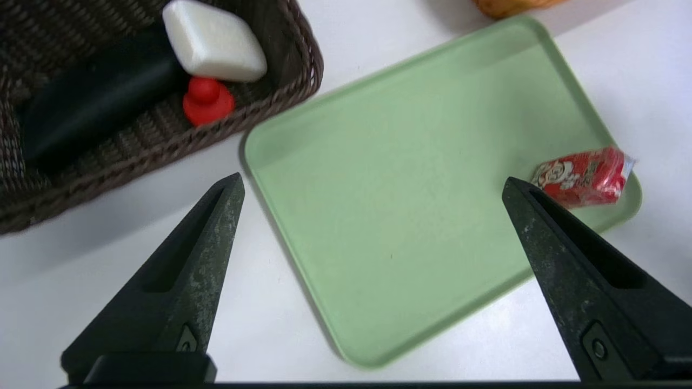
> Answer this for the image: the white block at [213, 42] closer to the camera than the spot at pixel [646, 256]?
Yes
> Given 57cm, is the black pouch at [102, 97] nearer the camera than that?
Yes
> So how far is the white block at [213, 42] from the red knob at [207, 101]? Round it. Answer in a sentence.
It comes to 5cm.
